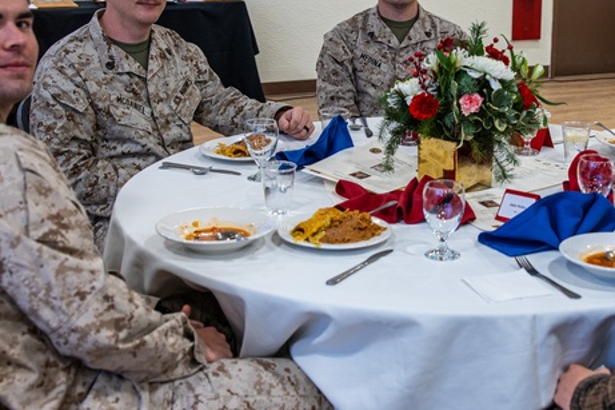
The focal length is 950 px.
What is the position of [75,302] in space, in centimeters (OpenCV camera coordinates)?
(-35, 15, 153)

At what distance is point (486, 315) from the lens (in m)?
1.58

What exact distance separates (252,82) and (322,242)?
4305 mm

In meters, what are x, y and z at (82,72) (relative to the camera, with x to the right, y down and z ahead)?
(-0.63, -0.38, 2.82)

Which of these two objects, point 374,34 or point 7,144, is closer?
point 7,144

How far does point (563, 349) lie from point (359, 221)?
52 centimetres

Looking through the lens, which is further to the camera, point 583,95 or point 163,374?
point 583,95

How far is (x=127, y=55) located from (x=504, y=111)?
1.26m

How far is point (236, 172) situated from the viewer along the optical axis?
8.09ft

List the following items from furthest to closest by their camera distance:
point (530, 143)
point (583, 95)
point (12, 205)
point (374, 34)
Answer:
point (583, 95) → point (374, 34) → point (530, 143) → point (12, 205)

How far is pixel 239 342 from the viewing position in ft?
6.81

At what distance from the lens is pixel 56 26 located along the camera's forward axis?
5703 mm

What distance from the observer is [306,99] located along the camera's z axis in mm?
6838

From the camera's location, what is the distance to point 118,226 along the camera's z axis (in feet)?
7.01

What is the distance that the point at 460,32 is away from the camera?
3.43m

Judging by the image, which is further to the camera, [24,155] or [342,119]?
[342,119]

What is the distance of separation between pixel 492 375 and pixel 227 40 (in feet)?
15.9

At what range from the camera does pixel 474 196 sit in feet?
7.21

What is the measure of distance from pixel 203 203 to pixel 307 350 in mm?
604

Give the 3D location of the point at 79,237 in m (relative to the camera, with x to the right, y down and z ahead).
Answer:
(-0.36, 0.05, 1.57)

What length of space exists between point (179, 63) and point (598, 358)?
174 cm

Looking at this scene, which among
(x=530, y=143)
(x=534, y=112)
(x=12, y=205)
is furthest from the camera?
(x=530, y=143)

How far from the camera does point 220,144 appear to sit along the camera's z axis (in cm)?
266
